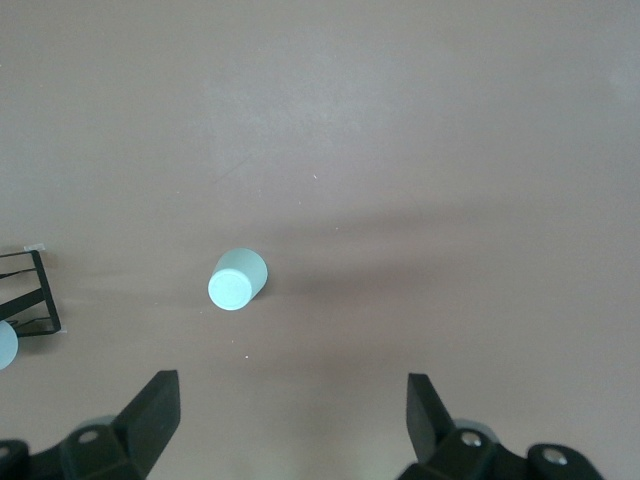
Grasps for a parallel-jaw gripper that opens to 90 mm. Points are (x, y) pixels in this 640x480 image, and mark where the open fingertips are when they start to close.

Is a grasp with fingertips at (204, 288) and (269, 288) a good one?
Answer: Yes

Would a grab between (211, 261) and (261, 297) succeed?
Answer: Yes

